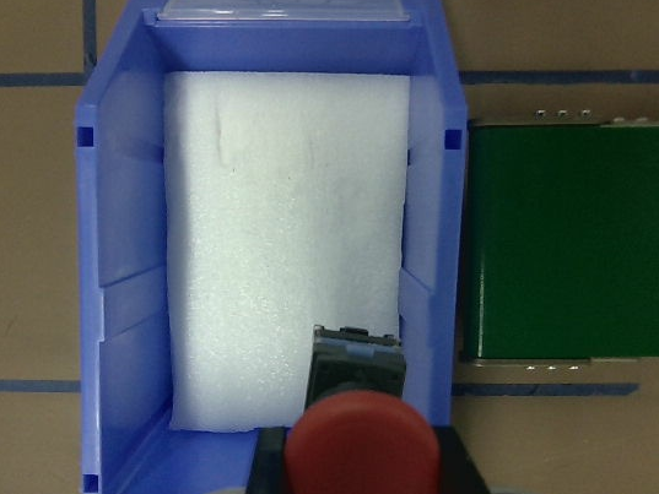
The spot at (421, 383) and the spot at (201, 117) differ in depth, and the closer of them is the spot at (421, 383).
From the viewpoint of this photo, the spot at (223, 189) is 41.8 centimeters away.
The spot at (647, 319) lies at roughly 39.4 centimeters from the camera.
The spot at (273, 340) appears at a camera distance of 42.8 centimeters.
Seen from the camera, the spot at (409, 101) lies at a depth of 41.7 centimeters.
